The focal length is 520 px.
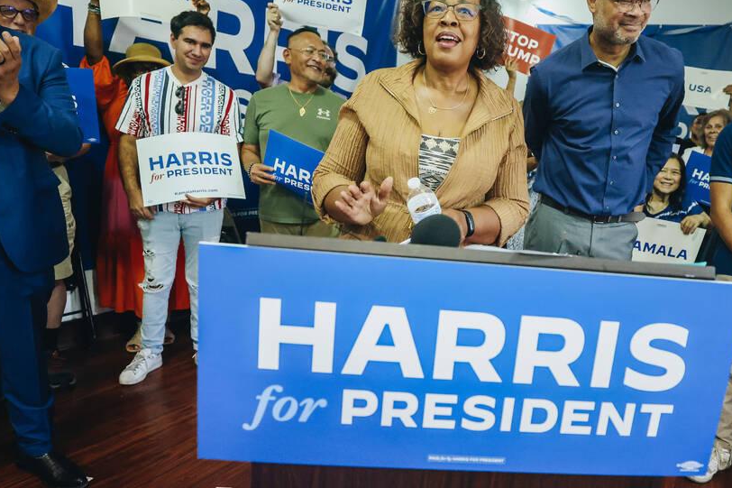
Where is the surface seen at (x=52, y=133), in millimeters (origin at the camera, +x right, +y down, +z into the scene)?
(-976, -347, 1738)

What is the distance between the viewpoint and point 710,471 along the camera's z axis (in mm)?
2182

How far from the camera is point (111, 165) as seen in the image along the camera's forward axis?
3.20 metres

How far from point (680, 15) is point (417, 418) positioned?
7.12 m

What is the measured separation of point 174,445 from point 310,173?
134 centimetres

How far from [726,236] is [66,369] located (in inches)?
130

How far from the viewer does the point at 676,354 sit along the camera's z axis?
2.45 ft

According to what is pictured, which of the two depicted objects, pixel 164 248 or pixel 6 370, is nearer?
pixel 6 370

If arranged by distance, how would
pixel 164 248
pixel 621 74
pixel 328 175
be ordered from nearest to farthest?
pixel 328 175 < pixel 621 74 < pixel 164 248

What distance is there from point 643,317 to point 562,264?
15cm

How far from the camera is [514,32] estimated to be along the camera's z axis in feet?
13.4

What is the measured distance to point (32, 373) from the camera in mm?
1958

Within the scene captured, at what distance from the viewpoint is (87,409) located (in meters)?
2.56

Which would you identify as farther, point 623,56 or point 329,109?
point 329,109

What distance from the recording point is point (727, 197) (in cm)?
202

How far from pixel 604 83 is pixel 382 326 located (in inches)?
60.4

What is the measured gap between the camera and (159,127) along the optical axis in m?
2.75

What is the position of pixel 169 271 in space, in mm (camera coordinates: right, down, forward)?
(-1042, 150, 2905)

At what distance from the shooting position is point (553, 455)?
30.8 inches

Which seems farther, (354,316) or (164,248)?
(164,248)

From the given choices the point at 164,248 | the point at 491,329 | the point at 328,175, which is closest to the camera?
the point at 491,329

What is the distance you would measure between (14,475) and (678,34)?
7254mm

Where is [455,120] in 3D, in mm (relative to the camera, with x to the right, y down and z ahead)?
(257, -348, 1439)
